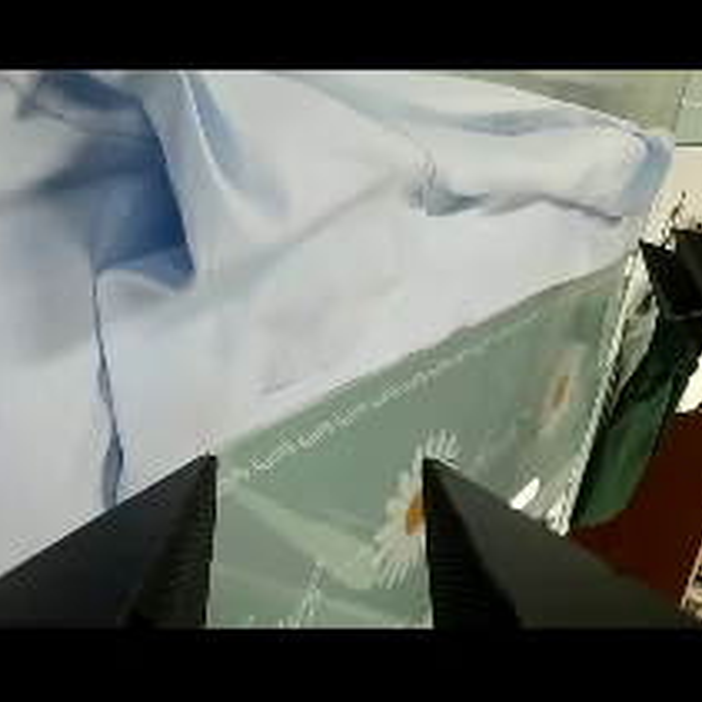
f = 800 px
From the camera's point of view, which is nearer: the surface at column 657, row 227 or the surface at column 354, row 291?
That's the surface at column 354, row 291.
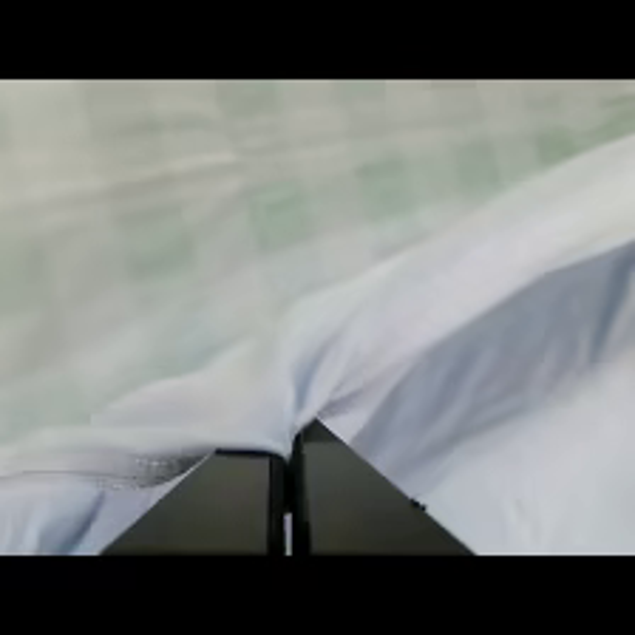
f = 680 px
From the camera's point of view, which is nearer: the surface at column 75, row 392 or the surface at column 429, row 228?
That's the surface at column 75, row 392.
